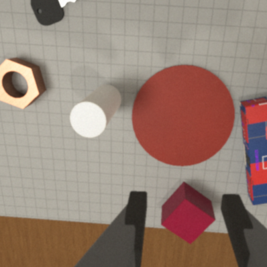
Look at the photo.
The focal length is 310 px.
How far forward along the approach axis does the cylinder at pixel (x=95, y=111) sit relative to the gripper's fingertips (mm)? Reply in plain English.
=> To be level with the cylinder at pixel (x=95, y=111), the gripper must still advance 113 millimetres.
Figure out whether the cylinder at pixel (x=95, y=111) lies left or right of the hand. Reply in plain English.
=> The cylinder at pixel (x=95, y=111) is positioned to the gripper's left.
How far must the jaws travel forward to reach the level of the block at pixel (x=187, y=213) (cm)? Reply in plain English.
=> Along where the gripper points, the separation between its tips and the block at pixel (x=187, y=213) is 15.2 centimetres.
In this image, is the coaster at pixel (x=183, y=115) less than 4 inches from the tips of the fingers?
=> nope
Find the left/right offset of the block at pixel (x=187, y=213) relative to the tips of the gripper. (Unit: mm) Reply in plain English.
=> Measured sideways from the fingers, the position of the block at pixel (x=187, y=213) is 16 millimetres to the right.
